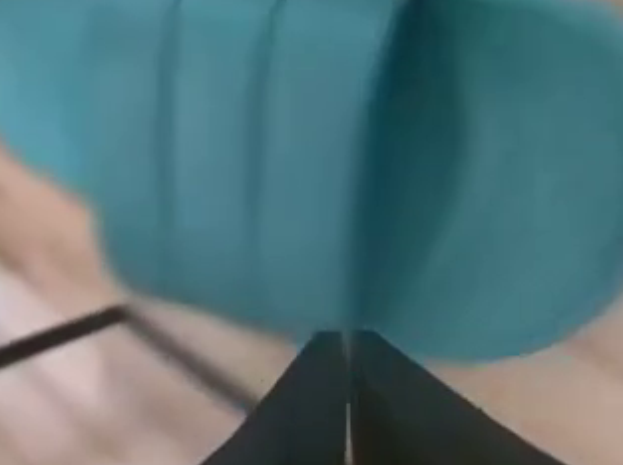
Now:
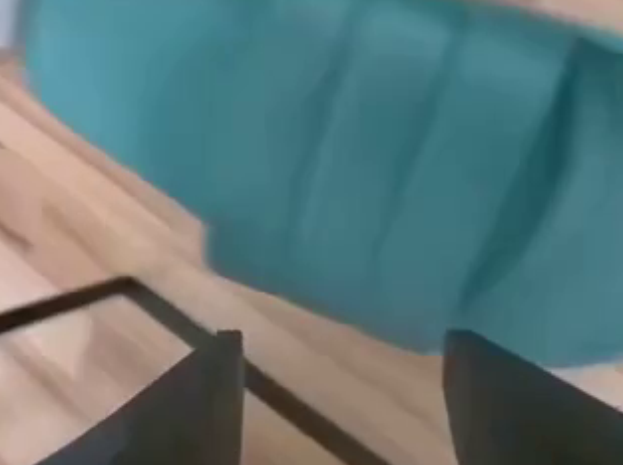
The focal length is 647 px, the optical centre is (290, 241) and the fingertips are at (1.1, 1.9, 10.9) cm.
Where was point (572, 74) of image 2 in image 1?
[435, 24]
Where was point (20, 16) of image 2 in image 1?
out of view
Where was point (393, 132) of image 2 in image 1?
[237, 117]
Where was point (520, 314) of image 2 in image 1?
[443, 306]
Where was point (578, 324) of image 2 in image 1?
[500, 312]
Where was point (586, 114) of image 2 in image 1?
[469, 67]
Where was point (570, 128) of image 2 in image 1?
[458, 85]
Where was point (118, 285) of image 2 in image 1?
[113, 314]
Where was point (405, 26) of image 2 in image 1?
[225, 3]
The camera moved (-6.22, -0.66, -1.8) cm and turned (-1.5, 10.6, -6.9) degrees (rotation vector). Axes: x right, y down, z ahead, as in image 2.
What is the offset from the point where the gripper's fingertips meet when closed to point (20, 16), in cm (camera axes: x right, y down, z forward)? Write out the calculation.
In image 1: out of view, so can't triangulate
Depth by eye ≈ 28.6 cm
Right of the camera ≈ -12.0 cm
Down from the camera ≈ -10.1 cm
Offset = (right, down, depth) - fingertips = (-12.0, -10.1, 28.6) - (1.1, 1.9, 10.9) = (-13.1, -12.0, 17.7) cm
Between the fingers? no
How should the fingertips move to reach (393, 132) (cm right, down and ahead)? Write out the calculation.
In image 1: (237, 117)
Lens distortion: small
With the camera's turn undone = (237, 117) rotated by (1.5, -10.6, 6.9) degrees = (130, 82)
Disparity in x = 130 - 393 = -263 px
Pixels from centre = 130 - 290 = -160 px
Depth = (focal length · move right - pixels from centre · move ahead) / disparity = (647 · (-6.22) - (-160) · (-1.8)) / (-263) = (-4024.34 - 288) / (-263) = -4312.34 / (-263) = 16.4 cm
Right of the camera = (x - centre x) · depth / focal length = (393 - 290) · 16.4 / 647 = 2.6 cm
Down from the camera = (y - centre y) · depth / focal length = (132 - 241) · 16.4 / 647 = -2.8 cm
Offset = (right, down, depth) - fingertips = (2.6, -2.8, 16.4) - (1.1, 1.9, 10.9) = (1.5, -4.7, 5.5) cm
Between the fingers? no
